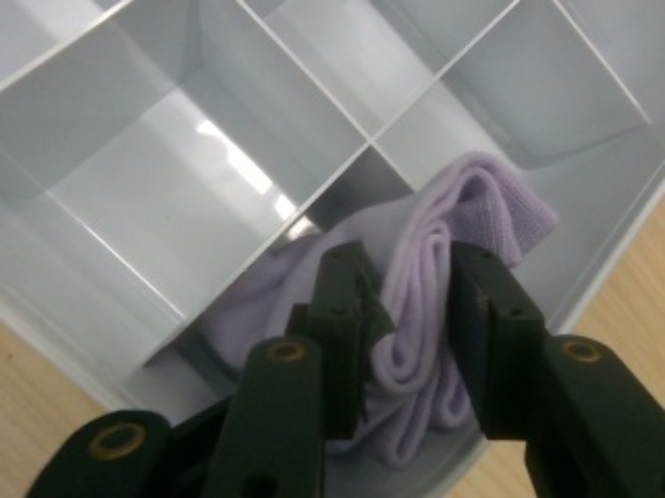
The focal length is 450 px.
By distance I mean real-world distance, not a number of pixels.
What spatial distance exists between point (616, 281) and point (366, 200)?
136mm

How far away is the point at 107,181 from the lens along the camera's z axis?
6.02 inches

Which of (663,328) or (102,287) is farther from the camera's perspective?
(663,328)

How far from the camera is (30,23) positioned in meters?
0.151

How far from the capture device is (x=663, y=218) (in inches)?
8.32

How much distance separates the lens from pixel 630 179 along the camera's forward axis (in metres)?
0.124

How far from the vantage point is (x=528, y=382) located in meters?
0.070

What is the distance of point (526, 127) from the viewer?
181mm

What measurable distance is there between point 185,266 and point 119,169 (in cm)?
3.9

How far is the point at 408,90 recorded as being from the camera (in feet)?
0.594

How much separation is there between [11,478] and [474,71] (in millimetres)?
212

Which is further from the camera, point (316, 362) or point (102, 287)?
point (102, 287)

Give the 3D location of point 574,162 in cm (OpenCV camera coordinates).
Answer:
(8.9, -3.2, 16.1)

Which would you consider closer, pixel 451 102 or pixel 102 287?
pixel 102 287

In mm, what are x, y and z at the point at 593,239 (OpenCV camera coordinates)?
(69, -3, 115)

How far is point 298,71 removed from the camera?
0.118 m

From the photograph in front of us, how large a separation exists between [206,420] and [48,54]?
0.085 metres
